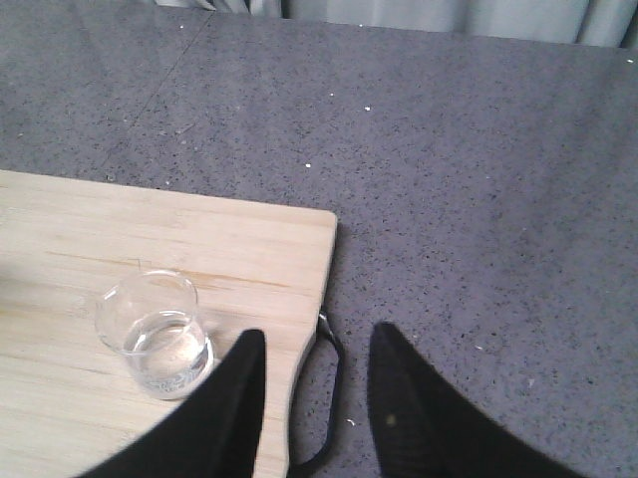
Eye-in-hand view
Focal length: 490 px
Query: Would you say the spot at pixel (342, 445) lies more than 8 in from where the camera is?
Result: yes
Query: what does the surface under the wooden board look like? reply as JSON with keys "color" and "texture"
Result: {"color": "dark grey", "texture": "speckled"}
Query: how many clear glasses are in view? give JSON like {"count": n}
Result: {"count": 1}
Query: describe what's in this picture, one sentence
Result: A small clear glass sits on a light wooden board with a black cord at its edge, on a dark speckled surface, with dark blurry gripper fingers at the bottom of the view.
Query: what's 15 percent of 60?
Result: 15 percent of 60 is 9.
